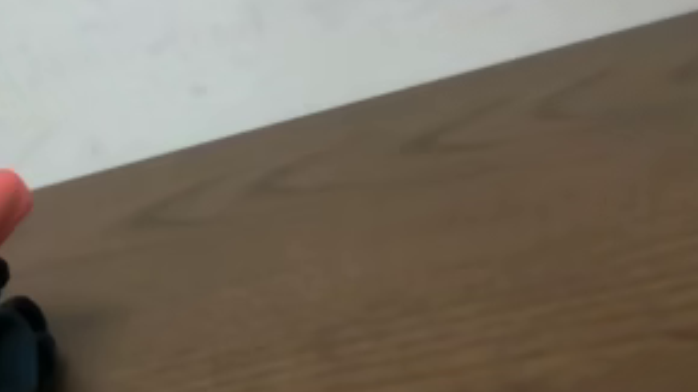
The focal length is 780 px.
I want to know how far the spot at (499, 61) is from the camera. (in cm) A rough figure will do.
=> about 65cm
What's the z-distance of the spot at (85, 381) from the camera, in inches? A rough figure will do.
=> about 15in
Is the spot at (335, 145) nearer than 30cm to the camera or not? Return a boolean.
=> false
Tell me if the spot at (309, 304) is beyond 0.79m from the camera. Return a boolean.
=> false
